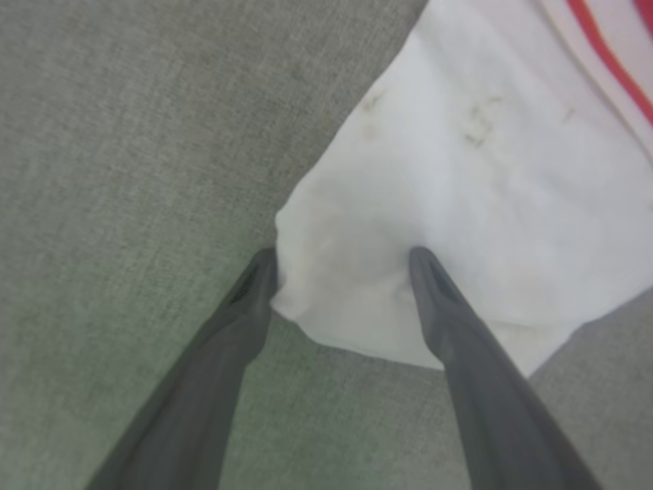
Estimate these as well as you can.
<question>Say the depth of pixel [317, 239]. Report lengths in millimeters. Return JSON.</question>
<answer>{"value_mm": 95}</answer>
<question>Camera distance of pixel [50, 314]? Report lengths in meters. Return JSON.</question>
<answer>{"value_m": 0.098}</answer>
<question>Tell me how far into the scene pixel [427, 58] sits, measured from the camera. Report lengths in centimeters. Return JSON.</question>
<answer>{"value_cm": 8.6}</answer>
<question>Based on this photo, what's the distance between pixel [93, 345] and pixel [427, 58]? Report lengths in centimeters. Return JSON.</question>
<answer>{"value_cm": 12.2}</answer>
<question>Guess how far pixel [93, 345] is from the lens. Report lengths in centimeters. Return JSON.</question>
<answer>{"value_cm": 9.9}</answer>
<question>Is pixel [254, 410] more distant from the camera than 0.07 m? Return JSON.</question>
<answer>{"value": true}</answer>
